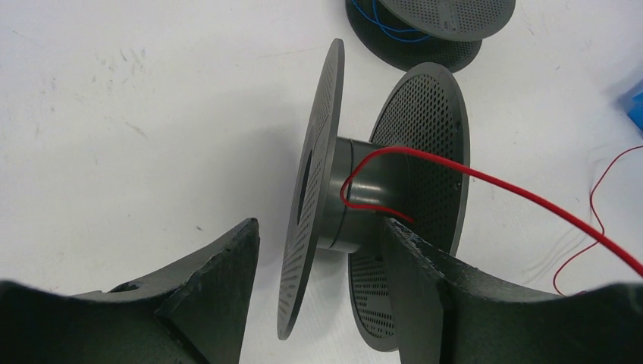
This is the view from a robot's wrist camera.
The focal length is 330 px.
Operator: What distance is the perforated flange near (422, 124) from the camera at (cm)?
Robot: 20.1
Operator: Does the spool near (405, 183) appear on the left or right relative to the tool tip?
Robot: right
Operator: Tell me the sideways distance I'd have to cover to line up with the perforated flange near (422, 124). [cm]
Robot: right 6.0
